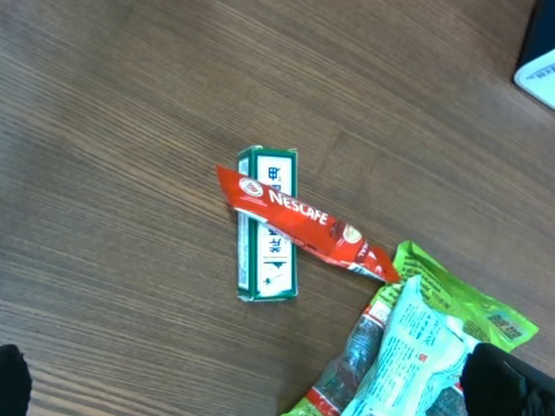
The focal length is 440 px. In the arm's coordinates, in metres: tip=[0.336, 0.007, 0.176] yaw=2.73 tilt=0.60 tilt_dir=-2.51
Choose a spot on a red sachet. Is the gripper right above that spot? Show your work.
Red sachet: at (318, 231)
Spot straight below the gripper: (148, 282)
Gap right in the image ≈ 0.103 m
Gap up in the image ≈ 0.033 m
Image right, in the arm's axes = (cos(yaw), sin(yaw)) = (cos(2.73), sin(2.73)) = (-0.916, 0.400)
Image up, in the arm's axes = (-sin(yaw), cos(yaw)) = (-0.400, -0.916)
Move = gap right × image right + gap up × image up = 0.103 × (-0.916, 0.400) + 0.033 × (-0.400, -0.916) = (-0.108, 0.011) m
Goal = tip + move = (0.336, 0.007) + (-0.108, 0.011) = (0.228, 0.018) m
Length of the move = √((-0.108)² + 0.011²) = 0.109 m
Lined up (within 0.02 m)? 0.109 ≥ 0.02, so no
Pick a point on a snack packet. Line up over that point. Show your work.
Snack packet: at (497, 326)
Spot straight below the gripper: (148, 282)
Gap right in the image ≈ 0.266 m
Gap up in the image ≈ -0.040 m
Image right, in the arm's axes = (cos(yaw), sin(yaw)) = (cos(2.73), sin(2.73)) = (-0.916, 0.400)
Image up, in the arm's axes = (-sin(yaw), cos(yaw)) = (-0.400, -0.916)
Move = gap right × image right + gap up × image up = 0.266 × (-0.916, 0.400) + (-0.040) × (-0.400, -0.916) = (-0.228, 0.143) m
Goal = tip + move = (0.336, 0.007) + (-0.228, 0.143) = (0.108, 0.150) m
Length of the move = √((-0.228)² + 0.143²) = 0.269 m
Lined up before the move (within 0.02 m)? 0.269 ≥ 0.02, so no
